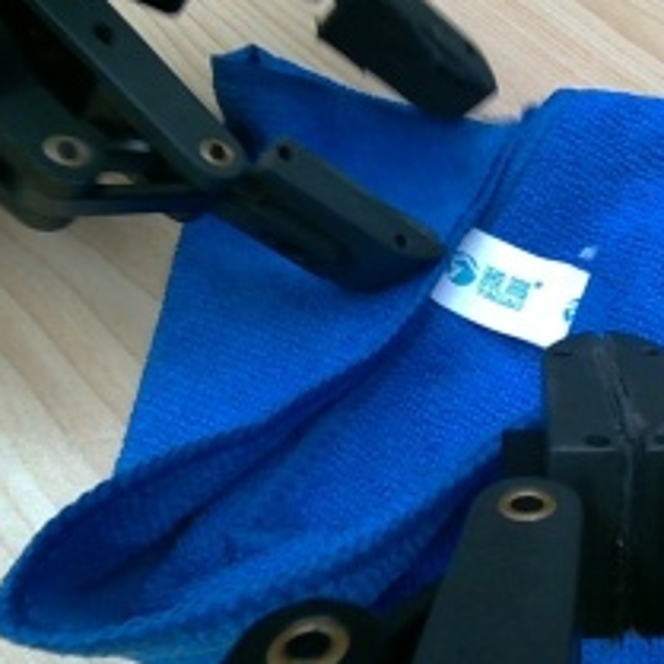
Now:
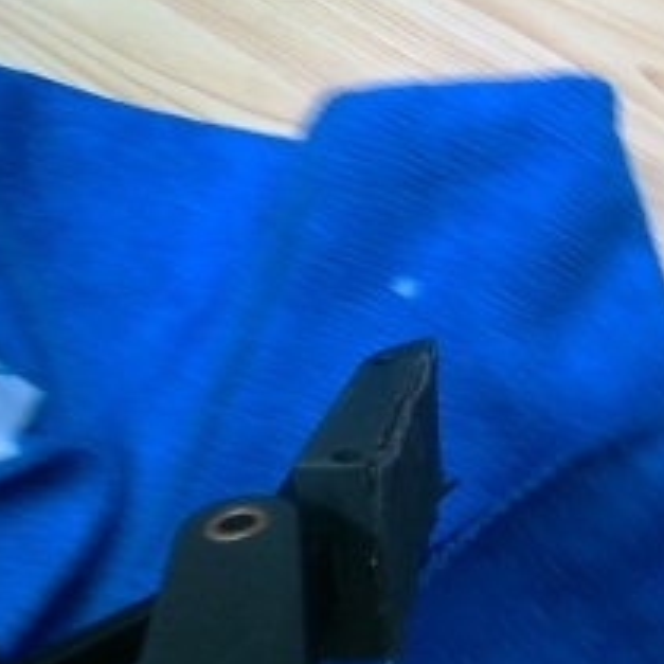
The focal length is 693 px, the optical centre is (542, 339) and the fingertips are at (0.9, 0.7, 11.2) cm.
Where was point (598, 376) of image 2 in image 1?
out of view
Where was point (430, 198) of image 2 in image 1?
[619, 185]
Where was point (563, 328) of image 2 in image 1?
out of view
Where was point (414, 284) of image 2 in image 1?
[597, 248]
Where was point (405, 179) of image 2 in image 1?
[603, 167]
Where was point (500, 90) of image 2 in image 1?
out of view
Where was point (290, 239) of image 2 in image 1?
[508, 197]
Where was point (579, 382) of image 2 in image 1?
out of view
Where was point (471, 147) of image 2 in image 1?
[658, 151]
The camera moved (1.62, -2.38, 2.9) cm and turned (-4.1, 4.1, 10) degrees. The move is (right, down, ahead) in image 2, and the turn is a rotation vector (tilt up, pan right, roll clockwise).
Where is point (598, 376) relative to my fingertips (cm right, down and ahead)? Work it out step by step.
Match in image 1: out of view, so can't triangulate
Depth by eye ≈ 12.9 cm
Right of the camera = (x − centre x) × depth / focal length = (598 − 542) × 12.9 / 693 = 1.0 cm
Down from the camera = (y − centre y) × depth / focal length = (376 − 339) × 12.9 / 693 = 0.7 cm
Offset = (right, down, depth) − fingertips = (1.0, 0.7, 12.9) − (0.9, 0.7, 11.2) = (0.1, 0.0, 1.7) cm
Between the fingers? no
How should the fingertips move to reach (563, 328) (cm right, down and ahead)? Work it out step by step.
Match in image 1: out of view, so can't triangulate
Depth by eye ≈ 13.2 cm
Right of the camera = (x − centre x) × depth / focal length = (563 − 542) × 13.2 / 693 = 0.4 cm
Down from the camera = (y − centre y) × depth / focal length = (328 − 339) × 13.2 / 693 = -0.2 cm
Offset = (right, down, depth) − fingertips = (0.4, -0.2, 13.2) − (0.9, 0.7, 11.2) = (-0.5, -0.9, 2.0) cm
Between the fingers? no
